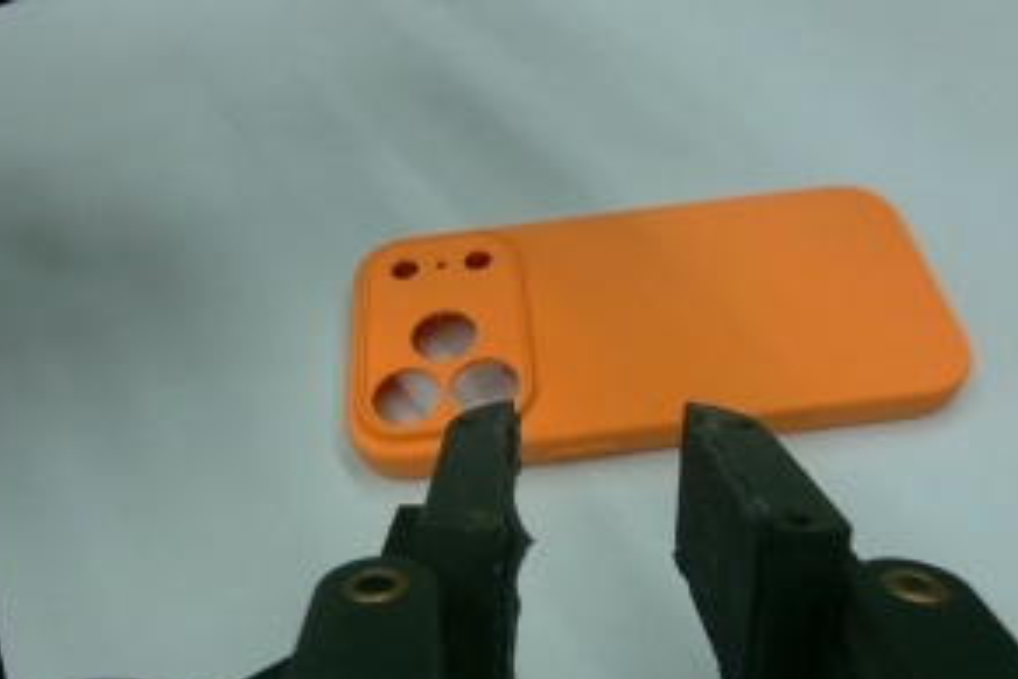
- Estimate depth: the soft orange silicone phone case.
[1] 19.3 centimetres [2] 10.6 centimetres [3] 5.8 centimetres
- [1] 19.3 centimetres
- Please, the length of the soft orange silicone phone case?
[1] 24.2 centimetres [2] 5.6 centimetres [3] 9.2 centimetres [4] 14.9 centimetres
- [4] 14.9 centimetres
